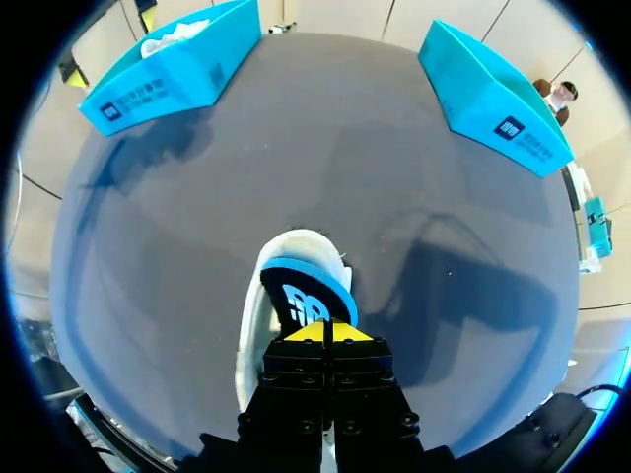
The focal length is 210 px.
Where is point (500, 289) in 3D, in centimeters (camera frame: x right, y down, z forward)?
(26.6, 7.3, 23.6)

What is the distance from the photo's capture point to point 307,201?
23.1 centimetres

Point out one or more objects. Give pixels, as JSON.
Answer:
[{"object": "insole", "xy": [299, 295]}, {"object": "shoe", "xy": [259, 334]}]

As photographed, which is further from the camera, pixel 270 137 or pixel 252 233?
pixel 270 137

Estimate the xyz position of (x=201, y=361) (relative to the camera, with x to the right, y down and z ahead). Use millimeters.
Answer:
(-151, 140, 181)

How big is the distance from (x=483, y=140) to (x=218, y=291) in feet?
1.612

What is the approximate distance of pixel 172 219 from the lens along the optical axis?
0.210 m

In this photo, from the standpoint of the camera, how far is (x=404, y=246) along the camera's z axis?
9.12 inches

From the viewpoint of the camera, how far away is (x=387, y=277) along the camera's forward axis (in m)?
0.223

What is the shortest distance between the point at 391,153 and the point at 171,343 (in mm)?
384

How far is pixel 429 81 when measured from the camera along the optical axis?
0.316 meters

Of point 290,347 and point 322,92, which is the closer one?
point 290,347

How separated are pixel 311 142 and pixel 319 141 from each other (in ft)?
0.039

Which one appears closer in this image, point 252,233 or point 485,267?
point 252,233

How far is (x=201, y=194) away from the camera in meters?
0.220

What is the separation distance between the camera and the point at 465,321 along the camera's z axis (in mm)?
221

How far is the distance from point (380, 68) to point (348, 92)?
13.4cm

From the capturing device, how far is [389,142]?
0.854 ft
